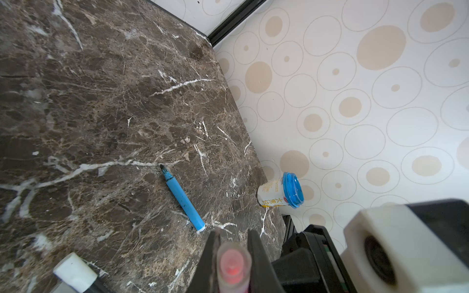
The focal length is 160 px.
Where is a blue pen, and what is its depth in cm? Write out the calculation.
Position in the image: (182, 199)
Edge pixels: (160, 165), (202, 230)
Apparent size = √((202 − 160)² + (230 − 165)²) = 77 px
Real size ≈ 12.1 cm
Depth = focal length × real size ÷ apparent size = 160 × 12.1 ÷ 77 = 25.1 cm
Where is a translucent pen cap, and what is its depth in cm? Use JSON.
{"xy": [233, 264], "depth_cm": 6.8}
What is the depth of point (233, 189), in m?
0.407
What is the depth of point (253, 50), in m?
0.603
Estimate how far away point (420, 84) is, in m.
0.438
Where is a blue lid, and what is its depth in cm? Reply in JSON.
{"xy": [293, 190], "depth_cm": 43.5}
